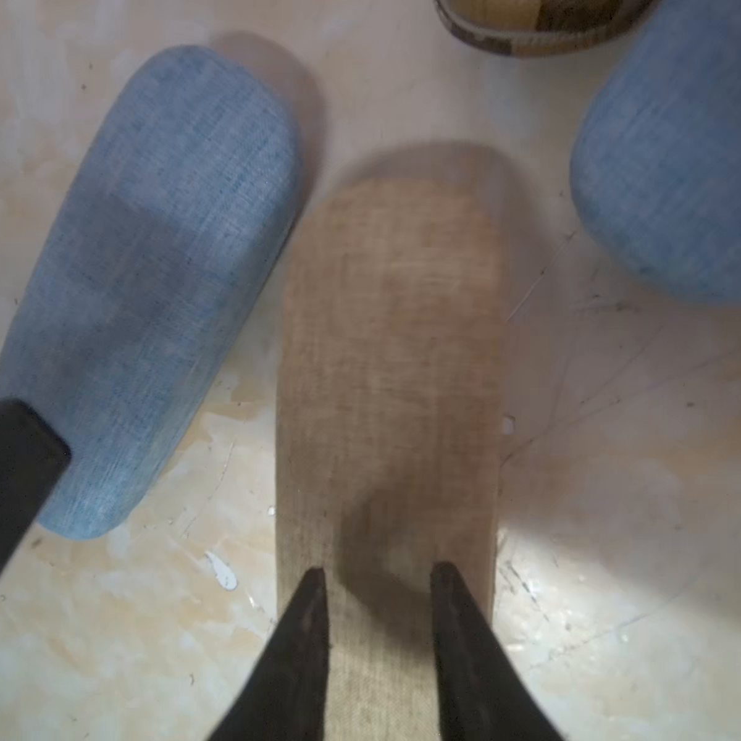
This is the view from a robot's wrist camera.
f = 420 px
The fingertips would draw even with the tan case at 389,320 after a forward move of 33 mm.
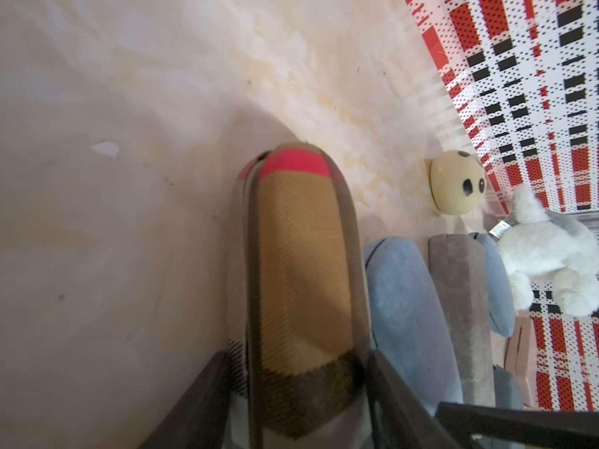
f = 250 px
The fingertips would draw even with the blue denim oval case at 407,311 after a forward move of 46 mm.
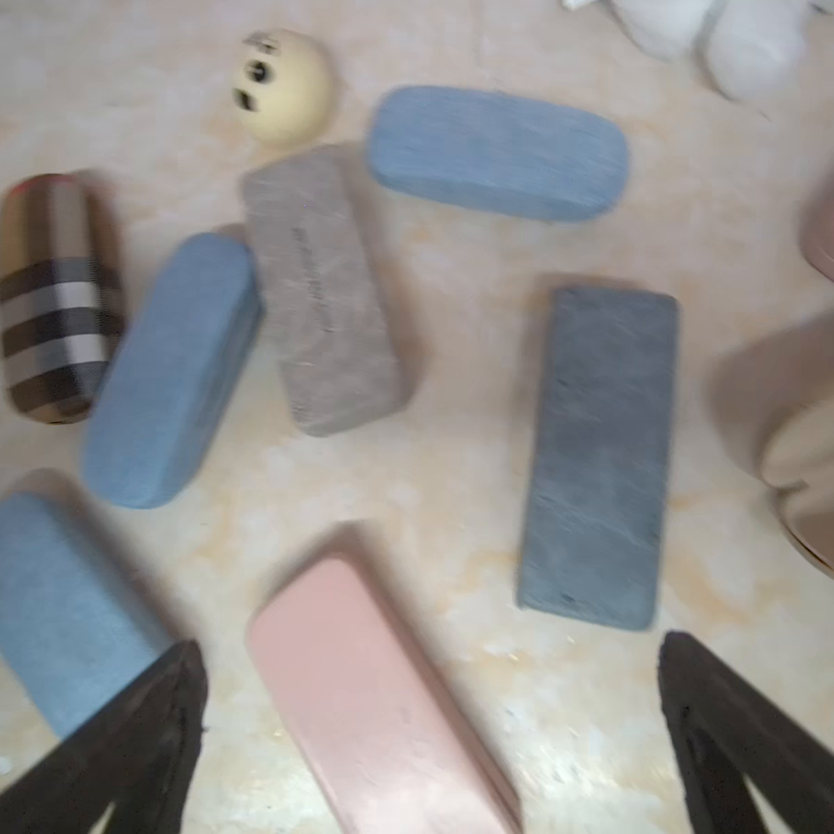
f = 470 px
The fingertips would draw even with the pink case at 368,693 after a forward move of 88 mm.
